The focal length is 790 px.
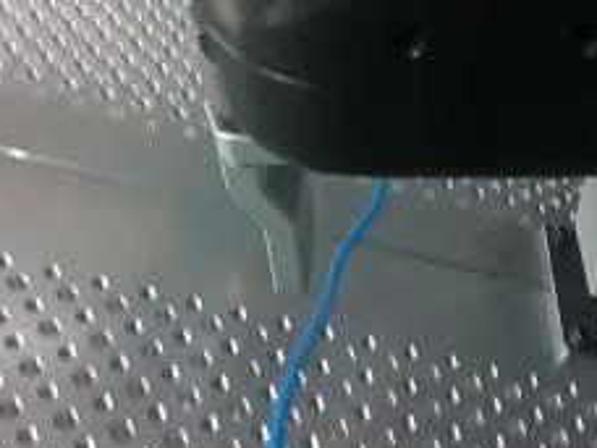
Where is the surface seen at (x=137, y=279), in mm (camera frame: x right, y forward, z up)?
(-70, 360, -24)

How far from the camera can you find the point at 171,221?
39.3 cm

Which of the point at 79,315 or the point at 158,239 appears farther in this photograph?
the point at 158,239

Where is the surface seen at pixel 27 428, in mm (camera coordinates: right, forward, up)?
(-96, 297, -73)

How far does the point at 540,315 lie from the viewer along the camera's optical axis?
1.305 feet

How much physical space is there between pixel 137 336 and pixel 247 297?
5.3cm

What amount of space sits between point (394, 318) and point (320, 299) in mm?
36

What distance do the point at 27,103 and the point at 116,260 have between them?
121 millimetres

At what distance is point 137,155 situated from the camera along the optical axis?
42.4 cm

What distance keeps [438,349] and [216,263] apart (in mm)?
111

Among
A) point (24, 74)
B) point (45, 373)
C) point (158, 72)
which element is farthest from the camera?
point (158, 72)

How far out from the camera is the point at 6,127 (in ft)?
1.38

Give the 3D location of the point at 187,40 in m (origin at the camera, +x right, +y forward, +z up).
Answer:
(-0.070, 0.520, 0.116)

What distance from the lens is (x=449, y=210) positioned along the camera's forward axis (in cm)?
44.7

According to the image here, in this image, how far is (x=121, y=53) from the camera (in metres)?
0.49

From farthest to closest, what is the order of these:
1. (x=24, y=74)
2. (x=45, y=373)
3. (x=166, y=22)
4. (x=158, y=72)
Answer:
1. (x=166, y=22)
2. (x=158, y=72)
3. (x=24, y=74)
4. (x=45, y=373)

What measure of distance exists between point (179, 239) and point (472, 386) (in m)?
0.15

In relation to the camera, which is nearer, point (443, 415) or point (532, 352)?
point (443, 415)

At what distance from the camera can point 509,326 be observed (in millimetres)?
387

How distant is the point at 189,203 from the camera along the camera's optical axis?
405 mm

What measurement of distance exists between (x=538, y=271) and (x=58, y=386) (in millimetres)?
250

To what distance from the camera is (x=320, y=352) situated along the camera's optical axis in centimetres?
35.0

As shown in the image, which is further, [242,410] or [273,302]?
[273,302]
